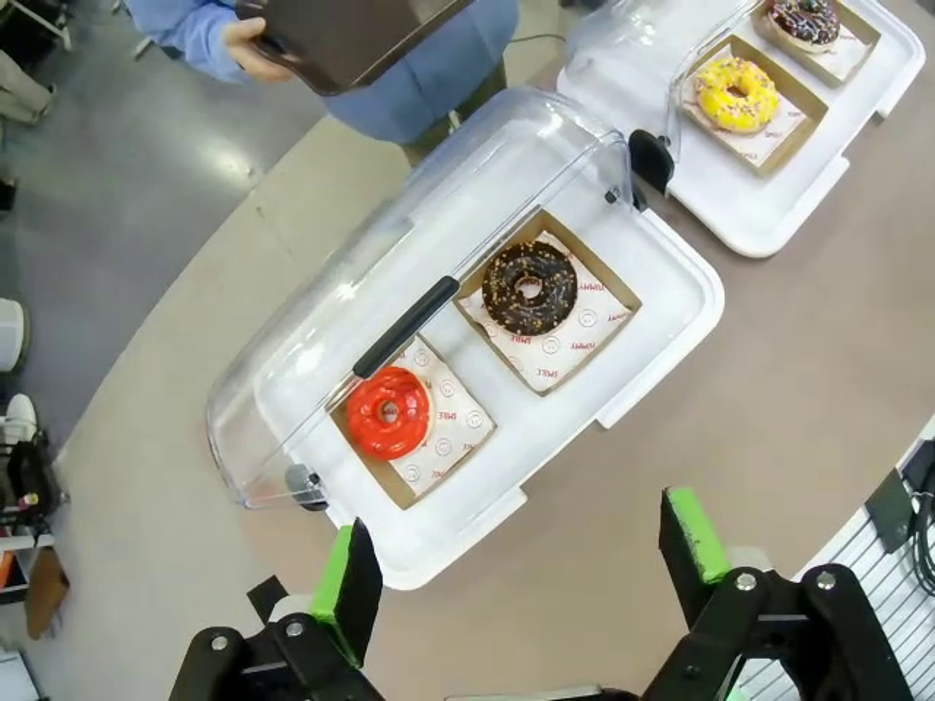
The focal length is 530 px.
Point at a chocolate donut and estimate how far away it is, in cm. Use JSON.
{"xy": [533, 262], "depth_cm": 49.9}
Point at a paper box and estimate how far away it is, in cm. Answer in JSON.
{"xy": [544, 361], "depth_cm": 51.1}
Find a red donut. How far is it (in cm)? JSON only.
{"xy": [387, 434], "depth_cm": 51.9}
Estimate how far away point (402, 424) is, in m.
0.518
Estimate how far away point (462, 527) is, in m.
0.507
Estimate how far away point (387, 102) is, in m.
0.769
